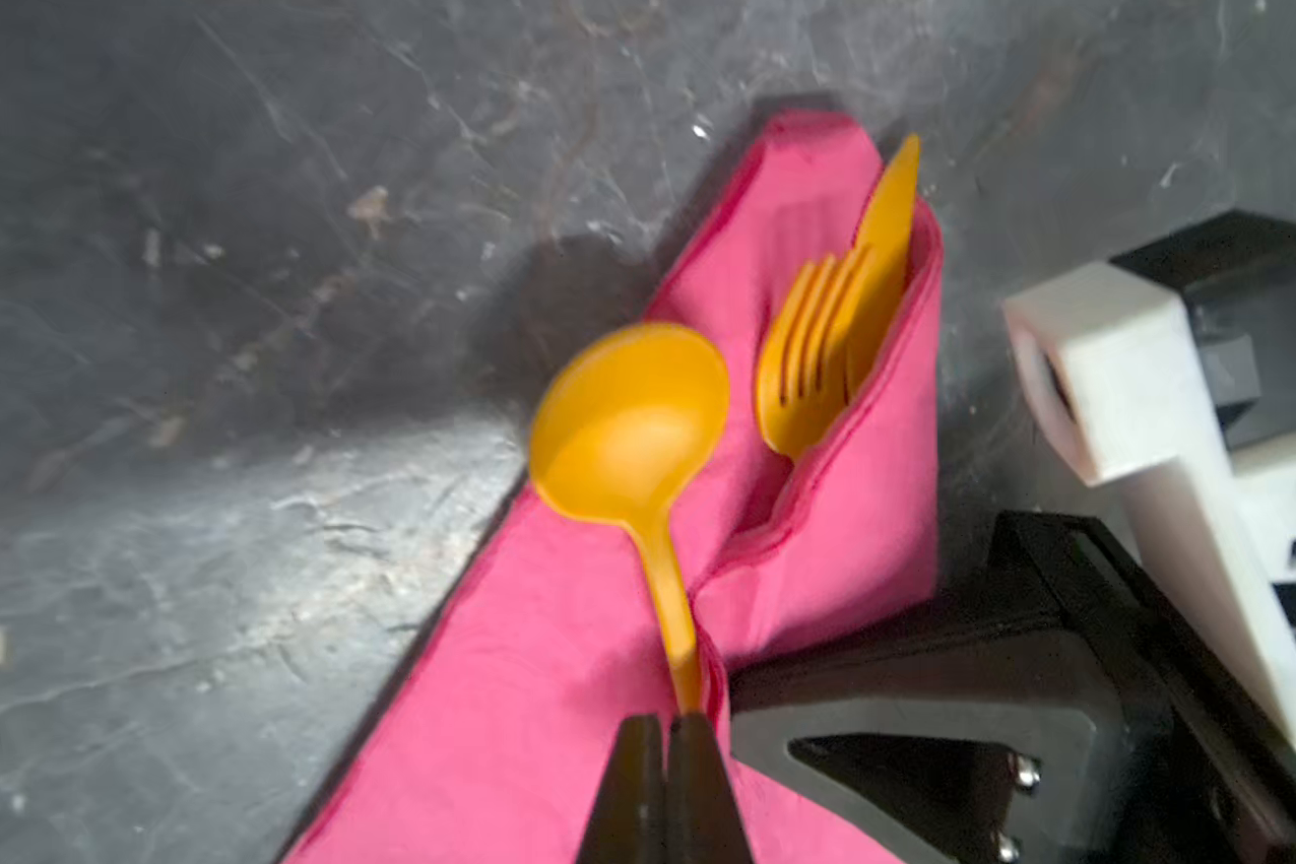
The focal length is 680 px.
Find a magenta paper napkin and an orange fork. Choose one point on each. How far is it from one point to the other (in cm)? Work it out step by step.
Magenta paper napkin: pixel (519, 781), depth ≈ 15.1 cm
Orange fork: pixel (808, 354), depth ≈ 14.4 cm
Offset in the image plane ≈ 10.9 cm
Depth offset = 15.1 − 14.4 = 0.7 cm
Distance = √(offset in the image plane² + depth offset²) = √(10.9² + 0.7²) = 10.9 cm
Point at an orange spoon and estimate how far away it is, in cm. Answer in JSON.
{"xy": [631, 420], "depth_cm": 12.1}
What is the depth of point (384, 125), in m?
0.110
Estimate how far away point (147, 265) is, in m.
0.103
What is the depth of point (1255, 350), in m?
0.112
